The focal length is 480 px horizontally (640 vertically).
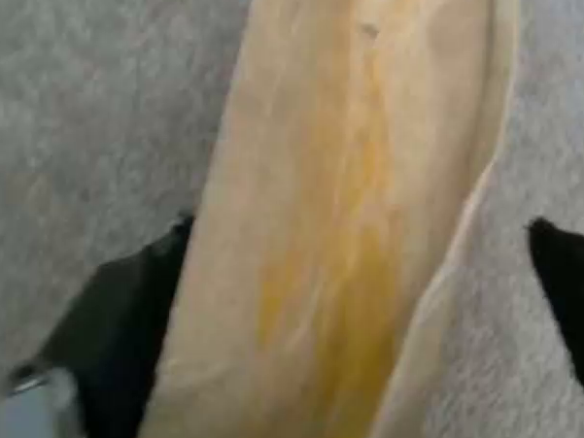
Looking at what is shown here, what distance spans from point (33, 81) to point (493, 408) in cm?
16.9

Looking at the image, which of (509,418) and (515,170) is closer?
(509,418)

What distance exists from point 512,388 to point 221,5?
15.1cm

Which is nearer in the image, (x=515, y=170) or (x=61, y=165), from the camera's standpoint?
(x=61, y=165)

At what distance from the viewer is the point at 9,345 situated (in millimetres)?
117

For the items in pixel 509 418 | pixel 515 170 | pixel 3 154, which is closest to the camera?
pixel 3 154

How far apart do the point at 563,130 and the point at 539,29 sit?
47 millimetres

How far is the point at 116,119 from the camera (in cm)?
14.3

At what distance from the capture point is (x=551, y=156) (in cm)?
22.1

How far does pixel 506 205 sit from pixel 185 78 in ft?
0.45

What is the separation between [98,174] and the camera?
0.448 ft

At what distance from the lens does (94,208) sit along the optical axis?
0.13 m

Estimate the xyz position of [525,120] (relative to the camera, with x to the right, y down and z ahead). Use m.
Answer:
(0.113, -0.036, 0.221)

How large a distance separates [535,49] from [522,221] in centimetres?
8.5

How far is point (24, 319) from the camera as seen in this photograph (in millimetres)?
120

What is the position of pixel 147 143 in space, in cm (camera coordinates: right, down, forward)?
(-4.2, -1.7, 14.4)

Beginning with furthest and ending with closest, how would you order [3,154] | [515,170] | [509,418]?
[515,170] → [509,418] → [3,154]

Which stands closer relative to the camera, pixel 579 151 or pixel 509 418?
pixel 509 418

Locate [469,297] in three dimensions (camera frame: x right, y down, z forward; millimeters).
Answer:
(69, 23, 177)

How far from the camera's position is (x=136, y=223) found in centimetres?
13.6

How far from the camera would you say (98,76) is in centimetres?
14.5

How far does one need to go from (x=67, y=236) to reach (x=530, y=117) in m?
0.20

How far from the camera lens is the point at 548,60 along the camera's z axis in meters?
0.24
